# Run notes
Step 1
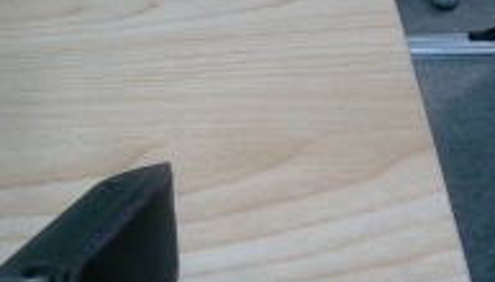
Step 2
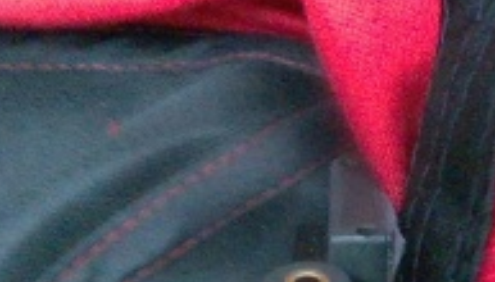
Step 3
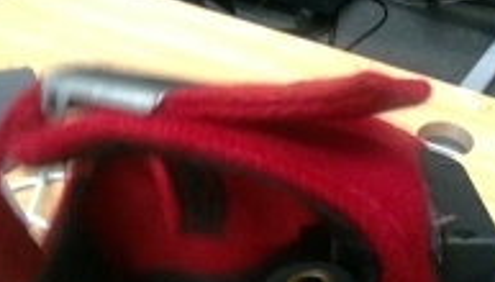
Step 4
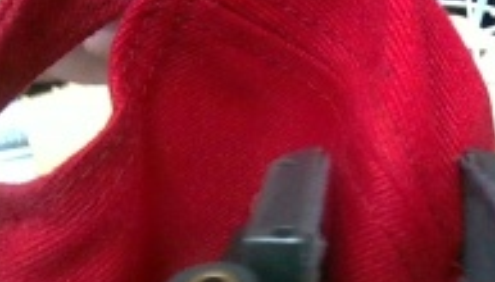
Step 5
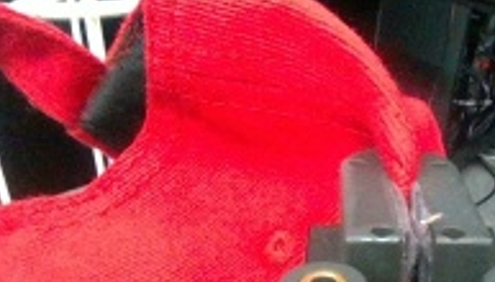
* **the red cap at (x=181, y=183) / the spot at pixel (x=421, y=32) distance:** 1514 mm
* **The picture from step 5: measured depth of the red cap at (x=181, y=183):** 145 mm
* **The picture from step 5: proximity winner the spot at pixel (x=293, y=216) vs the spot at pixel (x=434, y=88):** The spot at pixel (x=293, y=216)
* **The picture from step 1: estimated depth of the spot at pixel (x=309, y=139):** 183 mm
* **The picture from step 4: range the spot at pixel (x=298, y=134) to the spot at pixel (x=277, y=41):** 20 mm
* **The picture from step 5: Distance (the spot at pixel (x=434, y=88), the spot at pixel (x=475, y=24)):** 411 mm
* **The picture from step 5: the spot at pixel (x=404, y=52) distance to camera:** 1602 mm
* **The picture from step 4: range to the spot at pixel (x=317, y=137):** 109 mm
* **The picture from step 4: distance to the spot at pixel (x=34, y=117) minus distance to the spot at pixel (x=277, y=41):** 466 mm
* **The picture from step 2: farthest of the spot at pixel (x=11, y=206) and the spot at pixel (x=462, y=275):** The spot at pixel (x=11, y=206)
